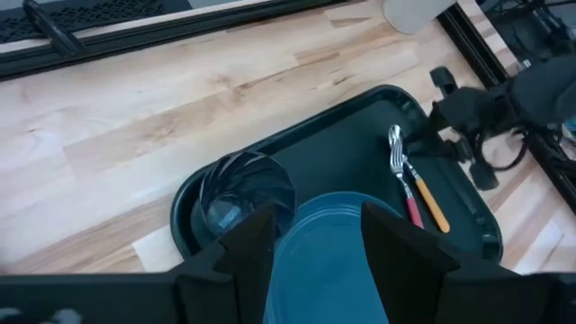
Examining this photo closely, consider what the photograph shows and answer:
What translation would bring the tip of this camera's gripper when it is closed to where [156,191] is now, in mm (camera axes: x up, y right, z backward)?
(-12, -169, -234)

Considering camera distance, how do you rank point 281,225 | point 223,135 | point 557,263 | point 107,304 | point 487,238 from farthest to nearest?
point 557,263 > point 487,238 > point 223,135 > point 281,225 > point 107,304

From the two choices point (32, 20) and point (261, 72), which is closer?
point (32, 20)

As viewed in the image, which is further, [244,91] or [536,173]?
[536,173]

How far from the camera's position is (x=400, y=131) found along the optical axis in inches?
19.18

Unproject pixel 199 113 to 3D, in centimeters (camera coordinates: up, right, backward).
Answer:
(6.9, -12.3, -39.2)

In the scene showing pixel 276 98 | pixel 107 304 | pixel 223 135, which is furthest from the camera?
pixel 276 98

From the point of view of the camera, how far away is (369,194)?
449mm

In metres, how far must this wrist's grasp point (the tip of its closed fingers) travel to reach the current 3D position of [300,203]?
0.295

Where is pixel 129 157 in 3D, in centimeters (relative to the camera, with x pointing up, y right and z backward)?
(0.9, -19.2, -34.4)

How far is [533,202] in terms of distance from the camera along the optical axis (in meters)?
0.588

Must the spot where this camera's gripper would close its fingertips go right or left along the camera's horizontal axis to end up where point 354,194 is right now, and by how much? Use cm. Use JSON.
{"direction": "right", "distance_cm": 7.6}

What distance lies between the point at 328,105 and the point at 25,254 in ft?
1.373

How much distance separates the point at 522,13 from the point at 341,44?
8.930 feet

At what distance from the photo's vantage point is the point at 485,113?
34.0 cm

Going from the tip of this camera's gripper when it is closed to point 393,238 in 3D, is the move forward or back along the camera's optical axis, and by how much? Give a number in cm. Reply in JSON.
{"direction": "back", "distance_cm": 3.1}

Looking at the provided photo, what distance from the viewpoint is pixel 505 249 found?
20.41 inches

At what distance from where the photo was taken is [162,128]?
14.52 inches

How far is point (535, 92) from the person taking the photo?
29.8 cm

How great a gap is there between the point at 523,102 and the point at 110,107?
47.3cm

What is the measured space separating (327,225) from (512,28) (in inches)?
106.13

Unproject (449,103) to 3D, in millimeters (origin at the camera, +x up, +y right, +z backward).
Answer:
(79, 201, -367)

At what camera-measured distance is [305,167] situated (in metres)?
0.423

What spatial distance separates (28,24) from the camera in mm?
332

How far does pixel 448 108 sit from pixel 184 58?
1.183 feet

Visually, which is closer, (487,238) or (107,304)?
(107,304)

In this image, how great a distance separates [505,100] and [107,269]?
0.485m
